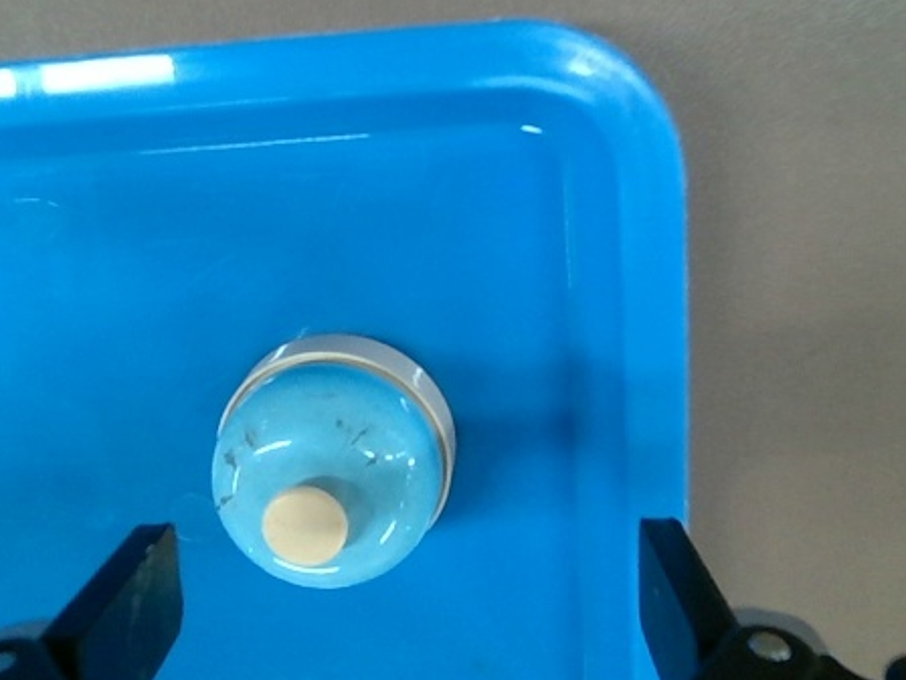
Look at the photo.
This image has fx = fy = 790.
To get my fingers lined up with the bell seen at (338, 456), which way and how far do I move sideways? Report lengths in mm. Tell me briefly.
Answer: Probably 17 mm to the left.
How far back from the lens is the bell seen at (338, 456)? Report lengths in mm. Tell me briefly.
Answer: Maybe 182 mm.
